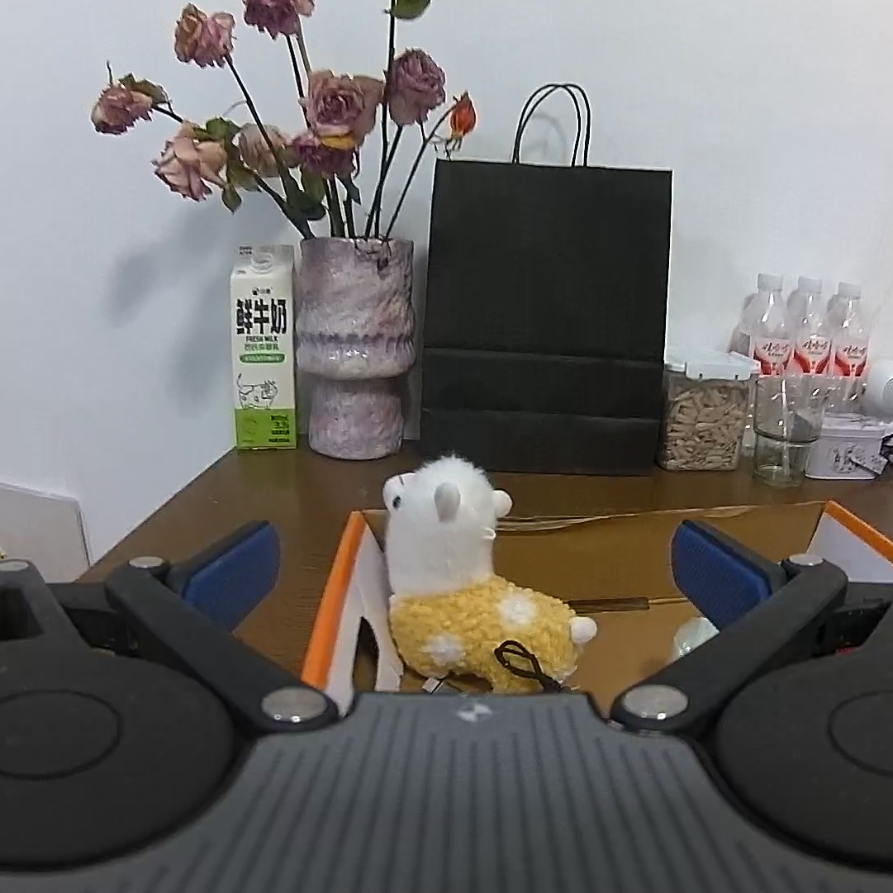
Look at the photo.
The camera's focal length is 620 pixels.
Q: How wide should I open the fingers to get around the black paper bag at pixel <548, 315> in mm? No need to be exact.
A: 249 millimetres.
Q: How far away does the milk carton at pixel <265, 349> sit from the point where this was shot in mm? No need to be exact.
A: 667 millimetres.
